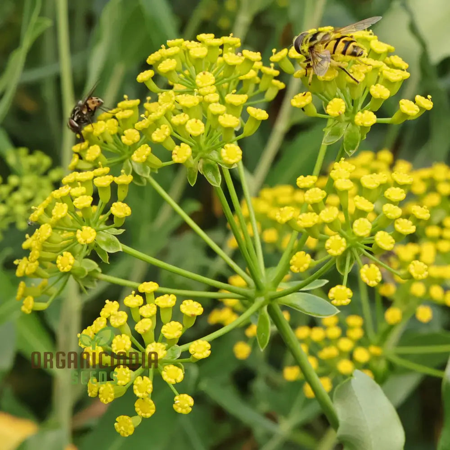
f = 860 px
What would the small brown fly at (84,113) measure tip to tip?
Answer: 1.0 centimetres
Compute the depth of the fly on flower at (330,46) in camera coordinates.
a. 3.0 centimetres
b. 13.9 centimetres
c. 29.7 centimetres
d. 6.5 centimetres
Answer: b. 13.9 centimetres
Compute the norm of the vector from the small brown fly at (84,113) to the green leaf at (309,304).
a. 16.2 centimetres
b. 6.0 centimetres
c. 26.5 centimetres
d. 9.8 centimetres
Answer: b. 6.0 centimetres
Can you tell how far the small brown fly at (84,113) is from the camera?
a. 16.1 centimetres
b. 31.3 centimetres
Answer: a. 16.1 centimetres
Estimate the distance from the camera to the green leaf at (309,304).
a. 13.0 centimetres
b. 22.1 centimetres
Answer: a. 13.0 centimetres
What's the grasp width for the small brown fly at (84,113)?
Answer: 0.4 centimetres
